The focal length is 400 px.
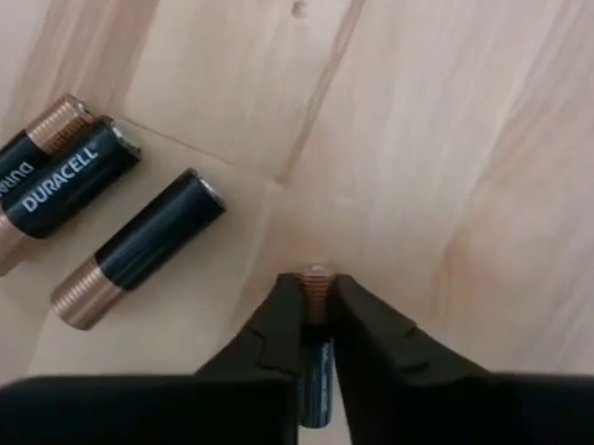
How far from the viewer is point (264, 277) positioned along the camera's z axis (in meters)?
0.10

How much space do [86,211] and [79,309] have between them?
0.02 metres

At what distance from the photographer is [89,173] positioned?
0.09 meters

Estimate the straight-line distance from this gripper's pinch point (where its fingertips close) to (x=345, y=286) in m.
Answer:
0.01

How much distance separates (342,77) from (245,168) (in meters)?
0.03

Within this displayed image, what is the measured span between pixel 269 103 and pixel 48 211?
0.06 metres

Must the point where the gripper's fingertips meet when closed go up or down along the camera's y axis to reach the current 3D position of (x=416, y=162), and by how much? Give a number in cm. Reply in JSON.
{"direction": "up", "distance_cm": 3.3}

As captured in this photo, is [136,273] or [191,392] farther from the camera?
[136,273]

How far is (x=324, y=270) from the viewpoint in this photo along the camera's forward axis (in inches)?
3.91

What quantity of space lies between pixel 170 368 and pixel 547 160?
0.11m

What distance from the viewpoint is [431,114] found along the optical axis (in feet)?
0.31

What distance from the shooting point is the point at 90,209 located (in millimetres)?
94

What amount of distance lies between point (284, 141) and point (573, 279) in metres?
0.08

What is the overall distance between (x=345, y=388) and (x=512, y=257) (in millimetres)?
54

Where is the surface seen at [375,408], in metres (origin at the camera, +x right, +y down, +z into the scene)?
(0.013, 0.031, 0.068)

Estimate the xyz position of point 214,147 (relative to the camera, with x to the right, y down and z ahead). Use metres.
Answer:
(-0.019, -0.017, 0.094)

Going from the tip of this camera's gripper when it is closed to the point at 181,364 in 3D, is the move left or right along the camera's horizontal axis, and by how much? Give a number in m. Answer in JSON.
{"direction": "left", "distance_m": 0.035}

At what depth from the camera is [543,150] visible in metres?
0.10

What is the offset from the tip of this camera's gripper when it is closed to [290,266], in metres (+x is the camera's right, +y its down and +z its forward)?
(-0.007, -0.008, -0.010)

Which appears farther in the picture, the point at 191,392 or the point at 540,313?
the point at 540,313

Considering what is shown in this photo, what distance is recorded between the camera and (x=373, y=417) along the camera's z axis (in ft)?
0.23

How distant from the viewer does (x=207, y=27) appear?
89mm

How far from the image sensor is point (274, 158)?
3.74 inches

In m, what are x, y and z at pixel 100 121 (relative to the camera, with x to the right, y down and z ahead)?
(-0.043, -0.022, 0.085)

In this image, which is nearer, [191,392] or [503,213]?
[191,392]
